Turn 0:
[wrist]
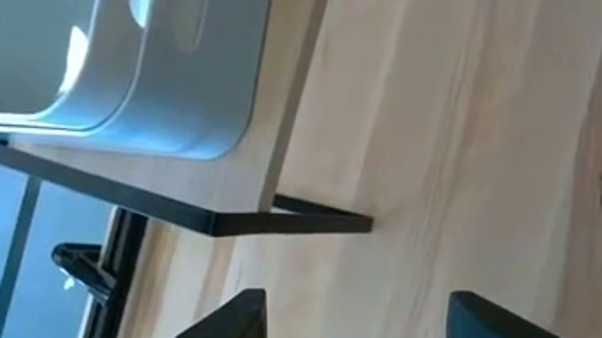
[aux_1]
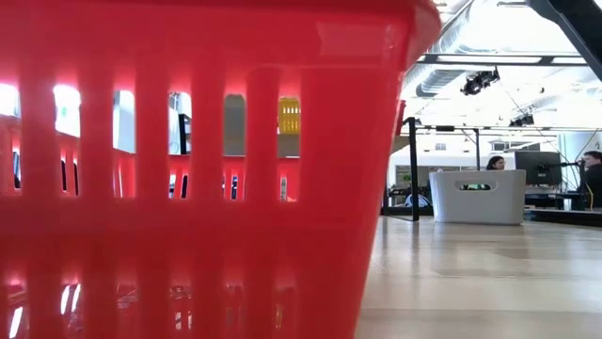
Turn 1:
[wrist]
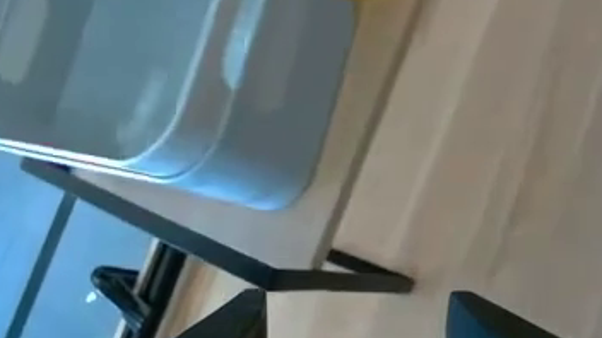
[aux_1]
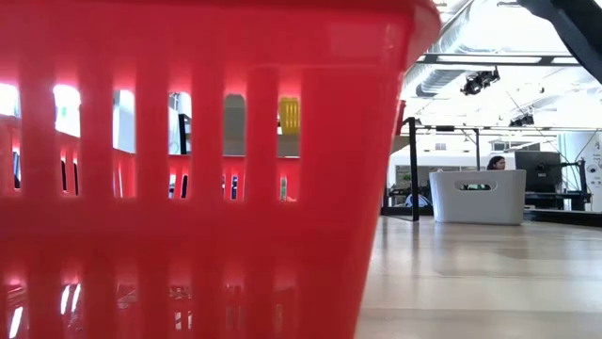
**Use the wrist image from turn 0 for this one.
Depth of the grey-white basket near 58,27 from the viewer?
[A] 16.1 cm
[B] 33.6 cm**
B

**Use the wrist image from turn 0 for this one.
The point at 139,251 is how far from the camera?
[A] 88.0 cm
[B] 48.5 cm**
B

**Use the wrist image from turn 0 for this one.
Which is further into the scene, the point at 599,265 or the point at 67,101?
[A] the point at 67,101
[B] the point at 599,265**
B

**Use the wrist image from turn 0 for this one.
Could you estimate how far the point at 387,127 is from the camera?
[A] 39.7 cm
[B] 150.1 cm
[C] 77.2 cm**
A

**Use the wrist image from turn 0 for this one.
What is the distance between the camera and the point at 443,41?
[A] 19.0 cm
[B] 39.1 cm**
B

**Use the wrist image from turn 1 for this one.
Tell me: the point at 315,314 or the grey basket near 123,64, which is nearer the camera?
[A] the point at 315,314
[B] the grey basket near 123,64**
B

